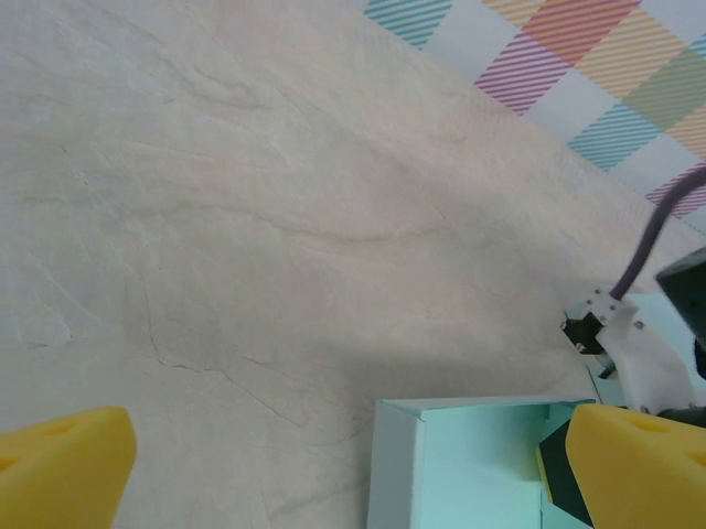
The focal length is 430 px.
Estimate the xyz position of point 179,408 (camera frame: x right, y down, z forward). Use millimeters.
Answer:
(-93, 80, 241)

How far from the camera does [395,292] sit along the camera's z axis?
350 millimetres

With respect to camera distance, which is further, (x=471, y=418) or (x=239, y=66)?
(x=239, y=66)

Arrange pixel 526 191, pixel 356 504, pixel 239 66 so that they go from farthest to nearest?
pixel 526 191 → pixel 239 66 → pixel 356 504

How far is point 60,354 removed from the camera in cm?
22.6

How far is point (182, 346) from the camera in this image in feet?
0.84

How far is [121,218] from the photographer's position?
27.4 centimetres

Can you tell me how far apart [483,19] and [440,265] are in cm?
33.9

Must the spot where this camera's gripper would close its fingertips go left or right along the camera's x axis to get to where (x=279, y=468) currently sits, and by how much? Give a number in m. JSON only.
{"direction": "left", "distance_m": 0.040}

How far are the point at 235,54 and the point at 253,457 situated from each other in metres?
0.34

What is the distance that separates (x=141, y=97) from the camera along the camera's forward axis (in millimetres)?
323

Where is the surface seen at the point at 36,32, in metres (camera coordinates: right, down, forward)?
(-0.221, -0.167, 0.306)

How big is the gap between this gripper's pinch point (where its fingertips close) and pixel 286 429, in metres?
0.18

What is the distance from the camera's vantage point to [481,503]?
27.9cm

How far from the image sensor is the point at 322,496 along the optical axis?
0.25 metres

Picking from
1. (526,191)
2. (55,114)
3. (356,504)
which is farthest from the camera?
(526,191)

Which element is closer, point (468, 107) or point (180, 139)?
point (180, 139)

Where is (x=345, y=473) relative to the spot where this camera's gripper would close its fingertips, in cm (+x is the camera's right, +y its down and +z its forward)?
(-0.1, 9.3, 17.4)

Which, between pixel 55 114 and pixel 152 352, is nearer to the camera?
pixel 152 352

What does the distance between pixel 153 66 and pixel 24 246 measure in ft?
0.59

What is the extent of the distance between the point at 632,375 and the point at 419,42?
0.48 metres

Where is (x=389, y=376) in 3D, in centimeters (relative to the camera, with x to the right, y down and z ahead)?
(3.1, 8.0, 31.2)

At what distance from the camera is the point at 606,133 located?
0.62m

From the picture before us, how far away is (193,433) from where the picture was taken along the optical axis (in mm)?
238

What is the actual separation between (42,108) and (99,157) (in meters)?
0.05

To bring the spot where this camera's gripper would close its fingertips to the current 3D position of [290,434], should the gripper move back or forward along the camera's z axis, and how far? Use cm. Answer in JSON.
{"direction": "forward", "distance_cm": 16.9}

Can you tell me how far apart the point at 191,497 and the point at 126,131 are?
0.793 ft
